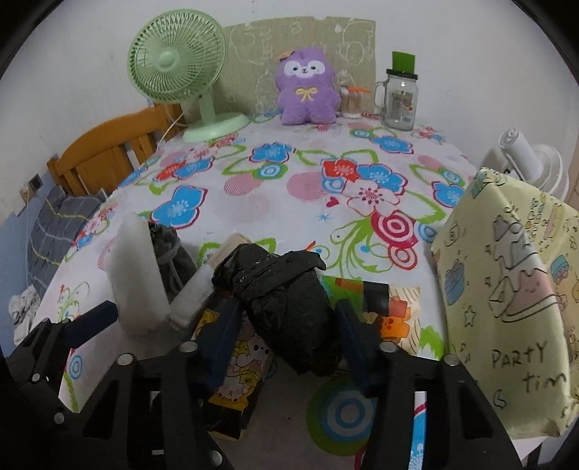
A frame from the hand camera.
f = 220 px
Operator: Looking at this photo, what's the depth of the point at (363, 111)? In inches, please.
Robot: around 19.4 in
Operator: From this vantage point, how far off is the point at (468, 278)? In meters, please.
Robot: around 0.106 m
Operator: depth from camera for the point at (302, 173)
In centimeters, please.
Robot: around 28.4 cm
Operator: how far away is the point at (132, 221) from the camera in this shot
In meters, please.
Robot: around 0.113 m
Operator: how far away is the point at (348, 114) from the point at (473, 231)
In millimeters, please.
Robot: around 467 mm
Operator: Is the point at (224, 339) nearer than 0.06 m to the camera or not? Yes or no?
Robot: no
